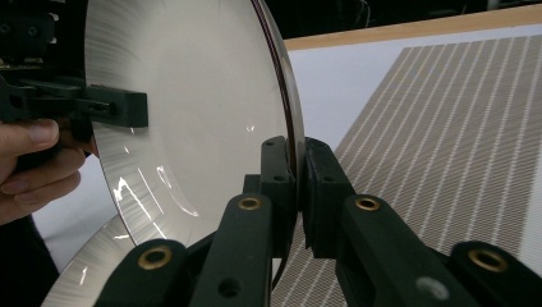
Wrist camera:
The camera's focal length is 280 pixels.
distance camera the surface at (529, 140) About 20.8 cm.
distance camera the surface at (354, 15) About 179.4 cm.
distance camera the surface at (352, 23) About 178.2 cm.
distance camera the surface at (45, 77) About 20.6 cm.
